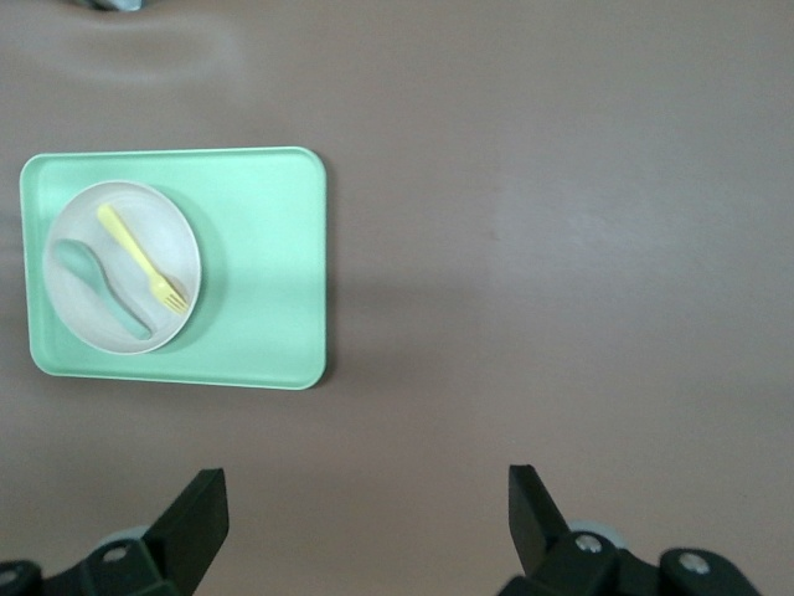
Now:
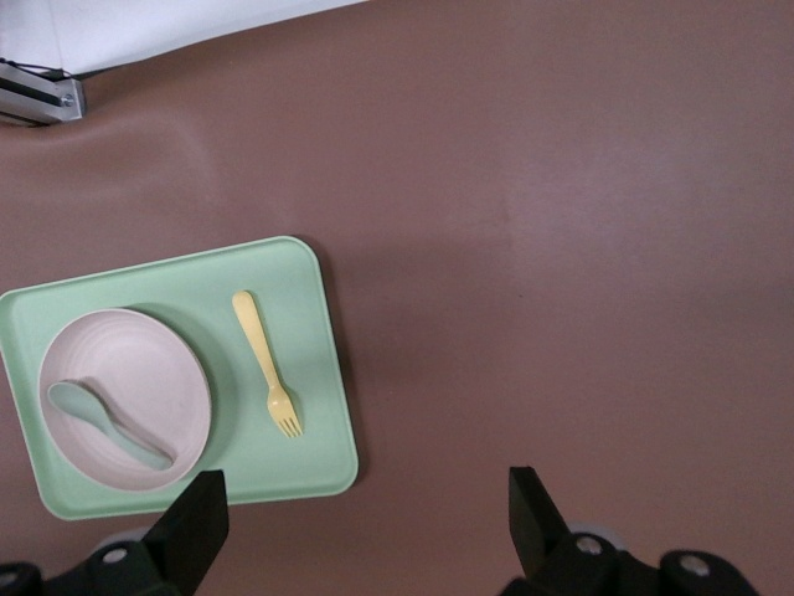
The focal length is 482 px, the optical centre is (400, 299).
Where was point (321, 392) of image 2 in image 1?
[302, 297]
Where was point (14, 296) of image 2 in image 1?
[44, 159]
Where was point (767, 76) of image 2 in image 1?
[745, 90]
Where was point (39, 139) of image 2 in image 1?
[96, 19]
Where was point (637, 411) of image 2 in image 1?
[577, 366]
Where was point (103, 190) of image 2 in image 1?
[145, 77]
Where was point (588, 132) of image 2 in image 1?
[583, 108]
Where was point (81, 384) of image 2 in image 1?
[86, 246]
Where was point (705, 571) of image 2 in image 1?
on the gripper
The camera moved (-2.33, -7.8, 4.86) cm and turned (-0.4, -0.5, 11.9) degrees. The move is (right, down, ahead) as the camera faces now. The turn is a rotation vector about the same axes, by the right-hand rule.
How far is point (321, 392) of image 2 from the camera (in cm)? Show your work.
Match in image 1: (302, 297)
Lens distortion: small
Corrected for the turn = (302, 297) rotated by (0.4, 0.5, -11.9) degrees = (308, 313)
Shift in y = 313 − 392 = -79 px
Pixels from centre = 313 − 299 = 14 px
Depth = (focal length × move down − pixels from centre × move ahead) / shift = (482 × (-7.8) − 14 × 4.86) / (-79) = (-3759.6 − 68.04) / (-79) = -3827.64 / (-79) = 48.5 cm
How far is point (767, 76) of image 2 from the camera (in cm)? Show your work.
Match in image 1: (745, 90)
Lens distortion: small
Corrected for the turn = (745, 90) rotated by (0.4, 0.5, -11.9) degrees = (701, 17)
Shift in x = 701 − 767 = -66 px
Pixels from centre = 701 − 400 = 301 px
Depth = (focal length × move right − pixels from centre × move ahead) / shift = (482 × (-2.33) − 301 × 4.86) / (-66) = (-1123.06 − 1462.86) / (-66) = -2585.92 / (-66) = 39.2 cm
